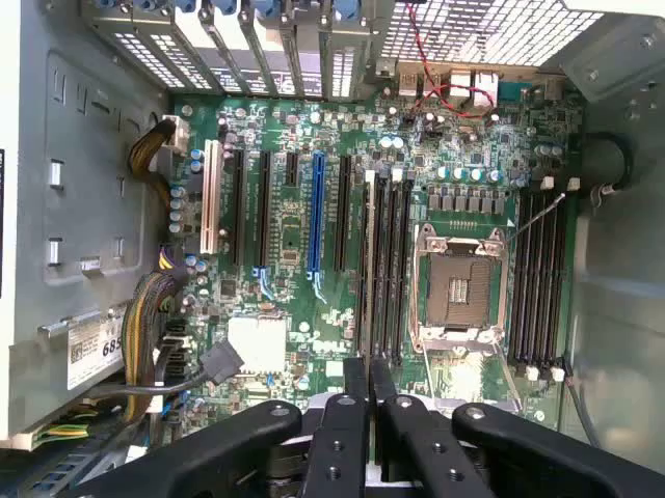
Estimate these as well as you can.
how far away is the processor socket at pixel column 457, row 279 from the camera in this shot
The camera is 32.2 centimetres from the processor socket at pixel column 457, row 279.
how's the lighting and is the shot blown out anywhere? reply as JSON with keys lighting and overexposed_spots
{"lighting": "bright", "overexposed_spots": true}
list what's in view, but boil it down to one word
Electronics
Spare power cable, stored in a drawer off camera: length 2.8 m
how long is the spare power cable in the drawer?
2.8 m
please estimate depth for point column 121, row 244
About 26.2 centimetres from the camera.
In terms of distance from the camera, does point column 521, row 333 exceed point column 108, row 461?
yes
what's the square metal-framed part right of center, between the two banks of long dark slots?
It's the CPU socket.
